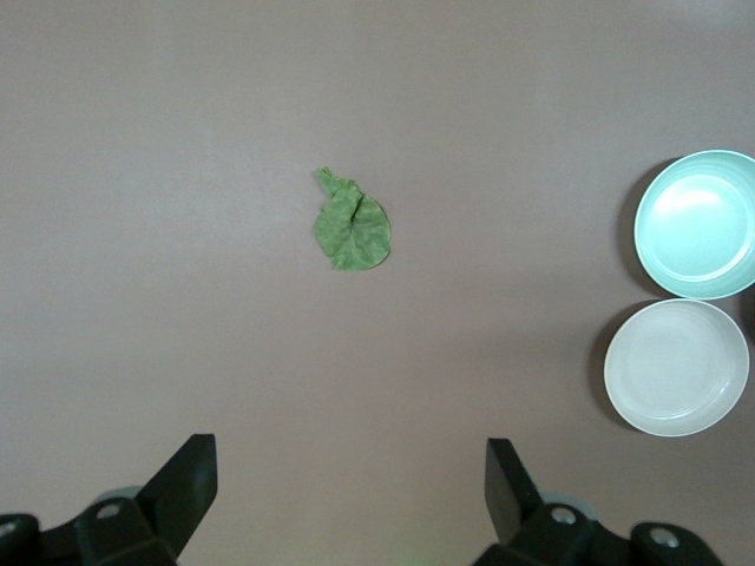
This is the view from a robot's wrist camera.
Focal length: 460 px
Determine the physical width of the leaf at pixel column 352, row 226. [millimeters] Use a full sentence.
In reality, the leaf at pixel column 352, row 226 is 98 mm wide.
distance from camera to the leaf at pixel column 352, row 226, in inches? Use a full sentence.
The leaf at pixel column 352, row 226 lies at roughly 25.0 in from the camera.
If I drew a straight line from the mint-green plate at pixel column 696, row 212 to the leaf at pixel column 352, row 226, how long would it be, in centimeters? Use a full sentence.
Taking depth into account, the mint-green plate at pixel column 696, row 212 and the leaf at pixel column 352, row 226 are 47.2 cm apart.
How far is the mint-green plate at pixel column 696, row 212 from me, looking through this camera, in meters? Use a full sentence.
The mint-green plate at pixel column 696, row 212 sits 0.619 m from the camera.
